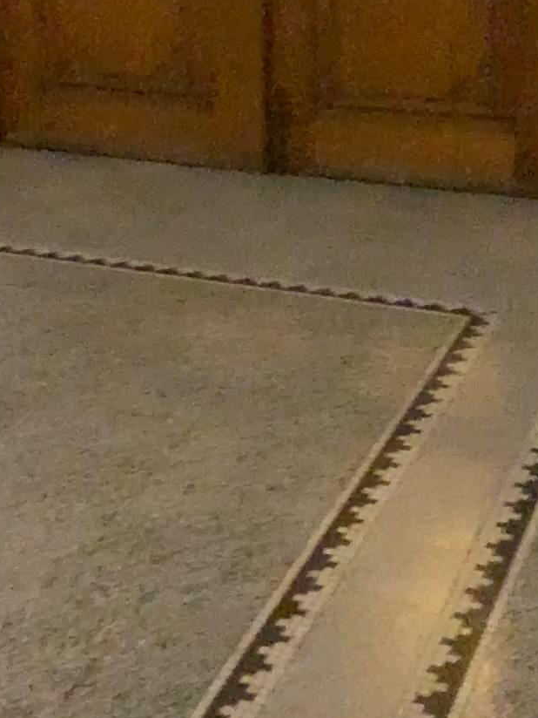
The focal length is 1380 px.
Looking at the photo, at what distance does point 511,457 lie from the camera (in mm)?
2954

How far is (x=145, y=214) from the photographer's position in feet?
14.6

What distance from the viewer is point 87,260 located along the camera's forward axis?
4069mm

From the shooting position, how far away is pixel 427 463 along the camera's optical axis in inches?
116

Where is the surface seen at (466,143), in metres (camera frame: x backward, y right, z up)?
(-4.56, 0.65, 0.71)

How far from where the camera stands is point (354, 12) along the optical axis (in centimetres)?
452

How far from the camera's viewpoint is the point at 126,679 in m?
2.28

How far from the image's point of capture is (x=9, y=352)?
3.46 m

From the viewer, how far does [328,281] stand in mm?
3894

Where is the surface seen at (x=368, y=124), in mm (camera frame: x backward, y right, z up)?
(-4645, 336, 796)

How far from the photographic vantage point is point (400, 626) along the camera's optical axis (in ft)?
7.89

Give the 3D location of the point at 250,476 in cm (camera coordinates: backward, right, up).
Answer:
(-289, -4, -24)
